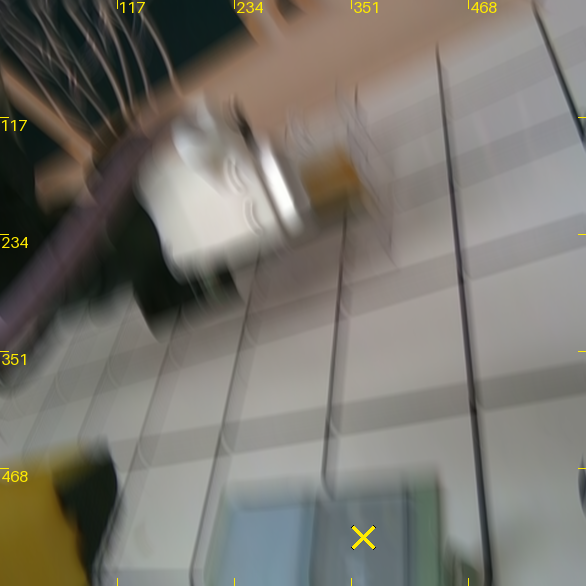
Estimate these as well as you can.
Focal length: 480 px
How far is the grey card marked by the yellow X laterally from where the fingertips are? 1.2 centimeters right
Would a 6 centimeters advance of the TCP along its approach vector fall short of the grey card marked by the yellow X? yes
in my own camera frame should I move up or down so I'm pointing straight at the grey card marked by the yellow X down
